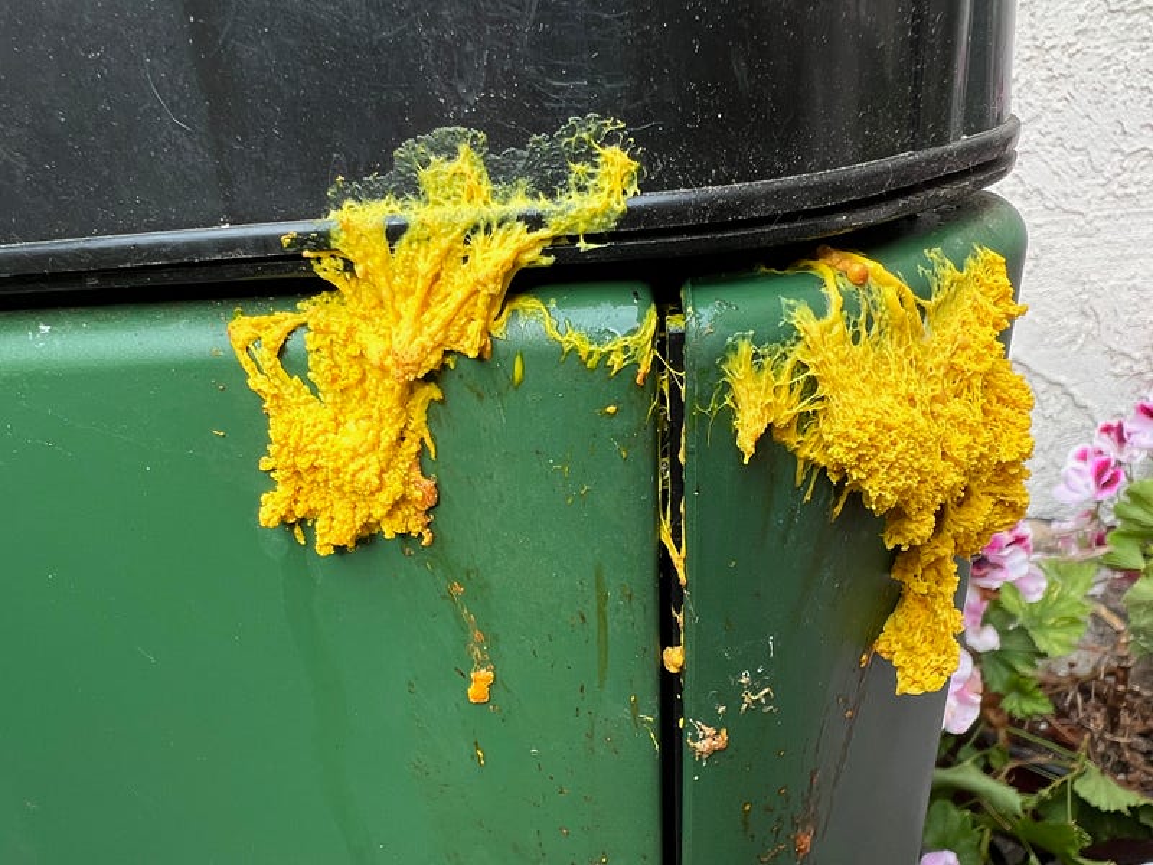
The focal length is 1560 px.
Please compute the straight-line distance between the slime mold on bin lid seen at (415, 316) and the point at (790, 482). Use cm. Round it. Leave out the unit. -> 15
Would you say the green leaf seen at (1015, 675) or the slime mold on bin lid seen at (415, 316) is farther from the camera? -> green leaf
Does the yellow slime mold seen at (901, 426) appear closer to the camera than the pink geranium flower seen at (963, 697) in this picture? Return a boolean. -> true
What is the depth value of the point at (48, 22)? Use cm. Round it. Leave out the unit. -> 53
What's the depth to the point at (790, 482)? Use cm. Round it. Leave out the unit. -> 57
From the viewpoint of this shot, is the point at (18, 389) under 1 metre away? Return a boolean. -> true
